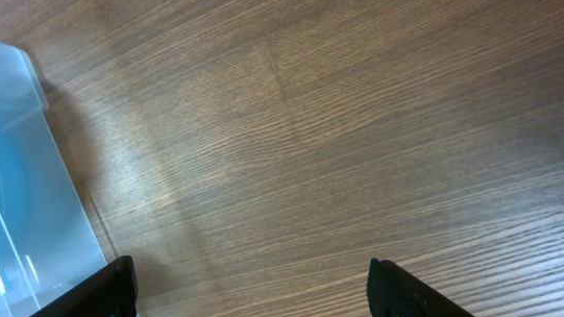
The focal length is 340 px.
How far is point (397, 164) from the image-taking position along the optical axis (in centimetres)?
28.9

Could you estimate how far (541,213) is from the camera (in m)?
0.28

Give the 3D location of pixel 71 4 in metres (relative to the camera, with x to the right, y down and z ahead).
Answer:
(-0.208, -0.152, 0.315)

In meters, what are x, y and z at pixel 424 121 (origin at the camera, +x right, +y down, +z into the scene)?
(0.116, -0.030, 0.282)

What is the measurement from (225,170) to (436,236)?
0.622 ft

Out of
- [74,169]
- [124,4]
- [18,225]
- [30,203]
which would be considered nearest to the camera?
[18,225]

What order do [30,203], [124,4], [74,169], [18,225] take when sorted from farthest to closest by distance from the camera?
[74,169] > [124,4] > [30,203] > [18,225]

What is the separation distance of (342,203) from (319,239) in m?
0.04

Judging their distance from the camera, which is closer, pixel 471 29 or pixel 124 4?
pixel 471 29

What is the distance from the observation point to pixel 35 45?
325 mm

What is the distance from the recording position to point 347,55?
285 millimetres

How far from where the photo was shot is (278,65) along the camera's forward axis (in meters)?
0.29

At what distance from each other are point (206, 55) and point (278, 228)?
171 mm

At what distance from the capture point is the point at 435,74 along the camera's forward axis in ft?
0.91

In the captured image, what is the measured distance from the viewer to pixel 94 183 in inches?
13.11

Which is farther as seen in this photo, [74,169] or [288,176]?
[74,169]

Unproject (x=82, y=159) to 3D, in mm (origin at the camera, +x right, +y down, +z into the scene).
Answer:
(-203, 1, 332)

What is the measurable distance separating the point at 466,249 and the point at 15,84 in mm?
434

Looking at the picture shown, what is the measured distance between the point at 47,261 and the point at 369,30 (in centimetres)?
32.6

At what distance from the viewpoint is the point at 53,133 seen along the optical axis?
0.33 meters

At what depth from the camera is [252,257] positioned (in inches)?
12.49

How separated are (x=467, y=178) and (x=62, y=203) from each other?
361mm

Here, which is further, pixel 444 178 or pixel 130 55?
pixel 130 55
